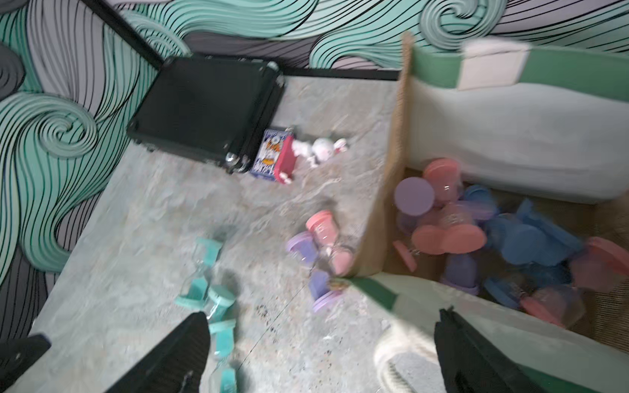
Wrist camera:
range to the surface at column 238, row 380:
15.0in.
estimated 3D distance, the surface at column 464, row 338 to the surface at column 270, row 19:
21.4in.
the surface at column 223, row 381 camera depth:
14.9in.
depth to the surface at column 528, row 165:
10.1in.
